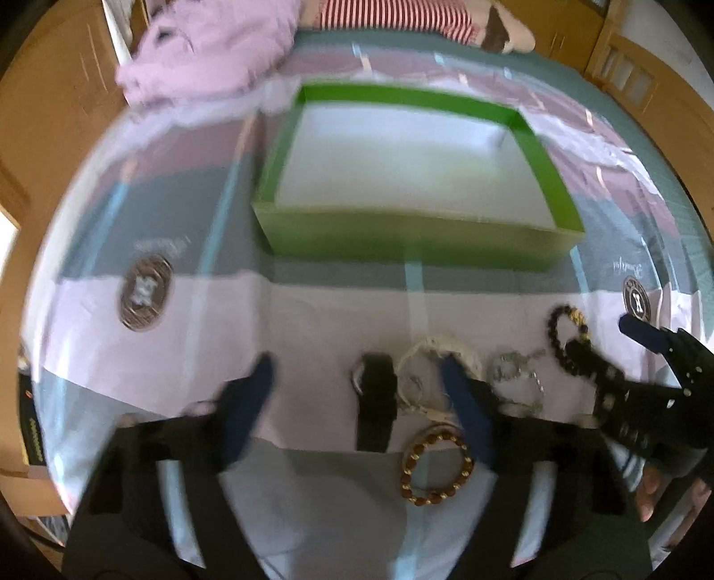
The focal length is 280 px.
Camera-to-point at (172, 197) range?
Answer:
approximately 26.6 cm
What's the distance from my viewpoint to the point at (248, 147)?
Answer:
approximately 28.8 cm
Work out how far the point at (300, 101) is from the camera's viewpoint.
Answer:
approximately 25.2 cm
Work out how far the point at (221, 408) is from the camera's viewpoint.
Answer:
approximately 7.6 cm
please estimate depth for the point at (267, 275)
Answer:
approximately 22.1 cm
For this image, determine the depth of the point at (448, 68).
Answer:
approximately 43.6 cm
